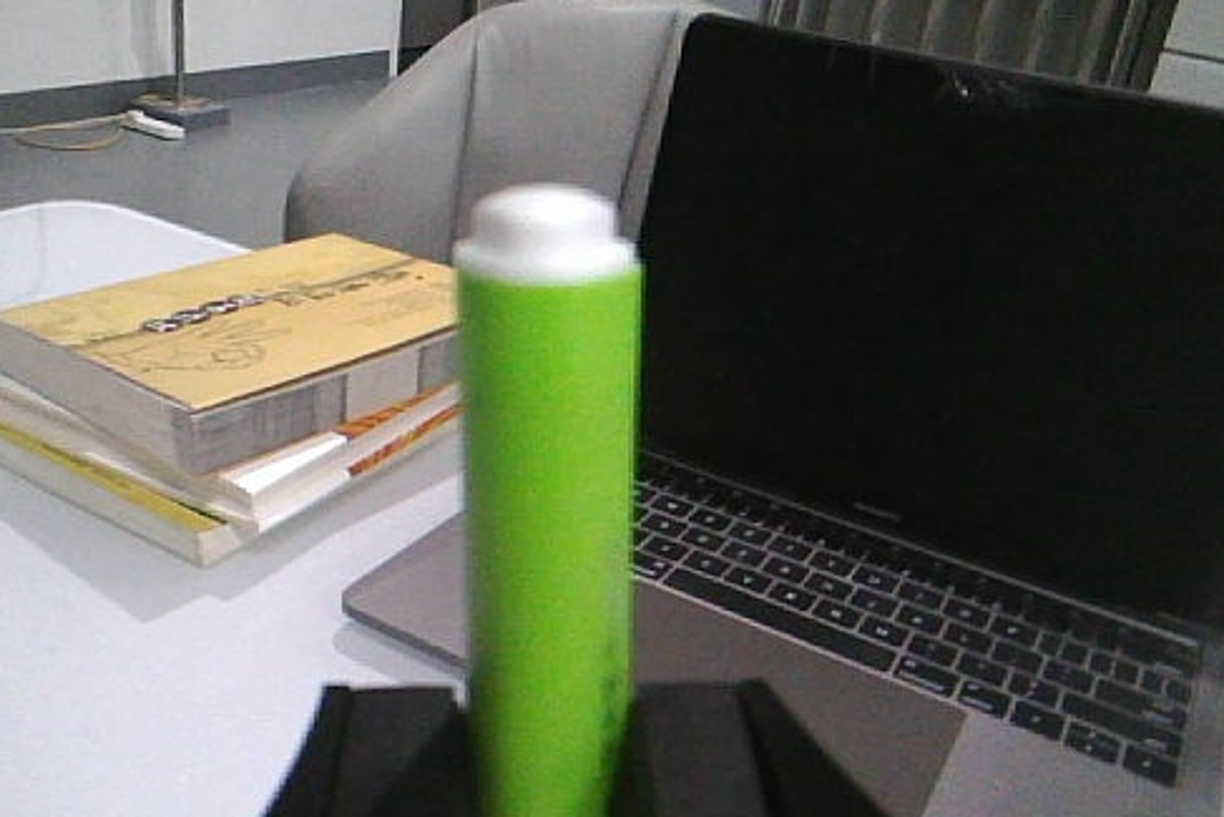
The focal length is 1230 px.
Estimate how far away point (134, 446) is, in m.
0.505
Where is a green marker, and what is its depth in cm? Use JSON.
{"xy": [546, 270], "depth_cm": 8.8}
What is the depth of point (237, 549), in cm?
50.7
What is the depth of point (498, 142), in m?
1.013
